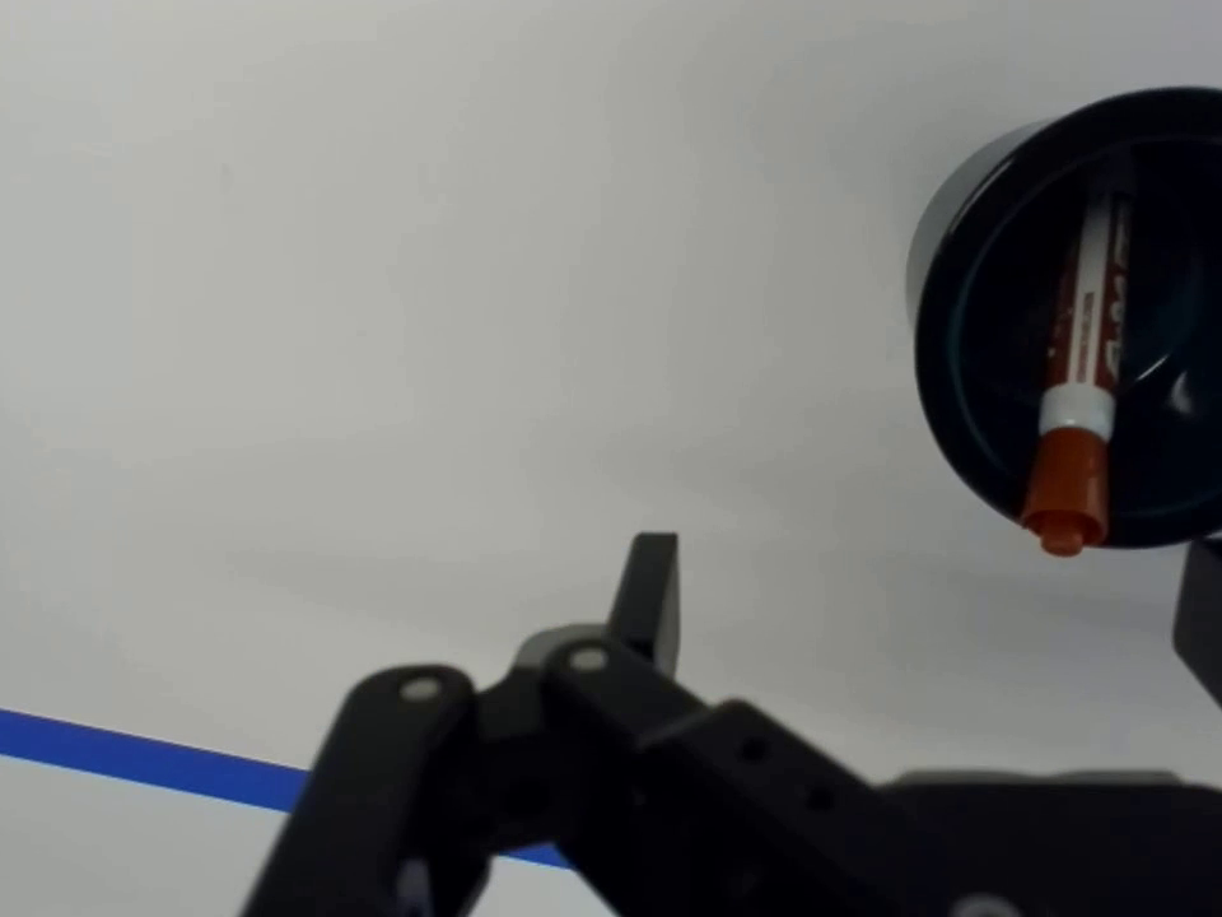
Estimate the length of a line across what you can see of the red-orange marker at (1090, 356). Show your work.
Physical span ≈ 1.6 cm
Edges: (1048, 353), (1119, 358)
Apparent span = √((1119 - 1048)² + (358 - 353)²) = 71 px
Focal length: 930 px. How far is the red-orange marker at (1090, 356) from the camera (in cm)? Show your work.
Depth = focal length × physical span / apparent span = 930 × 1.6 / 71 = 21.0 cm
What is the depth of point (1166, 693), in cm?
34.2
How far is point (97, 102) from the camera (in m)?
0.300
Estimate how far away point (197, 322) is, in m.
0.324
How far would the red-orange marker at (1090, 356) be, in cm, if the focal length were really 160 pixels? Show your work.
Depth = focal length × physical span / apparent span = 160 × 1.6 / 71 = 3.6 cm
